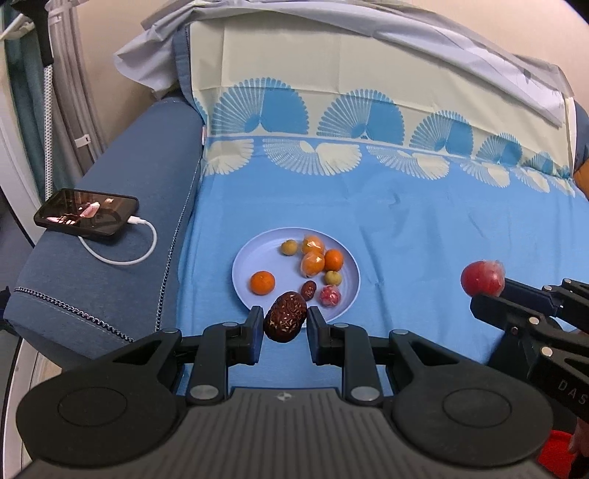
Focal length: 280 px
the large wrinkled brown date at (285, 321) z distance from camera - 129 mm
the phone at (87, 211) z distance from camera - 281 mm
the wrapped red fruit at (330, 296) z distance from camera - 386 mm
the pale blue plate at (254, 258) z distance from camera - 452 mm
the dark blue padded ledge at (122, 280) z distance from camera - 268 mm
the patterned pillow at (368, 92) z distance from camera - 657 mm
